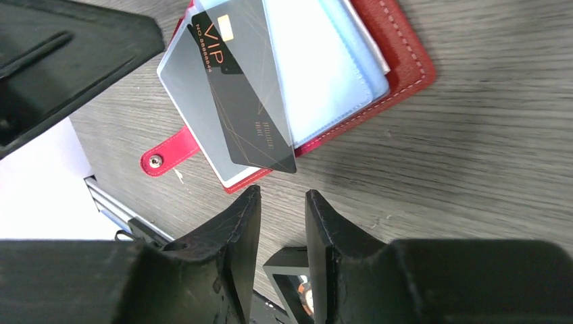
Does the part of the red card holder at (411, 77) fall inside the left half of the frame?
no
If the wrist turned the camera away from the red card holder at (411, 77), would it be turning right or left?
left
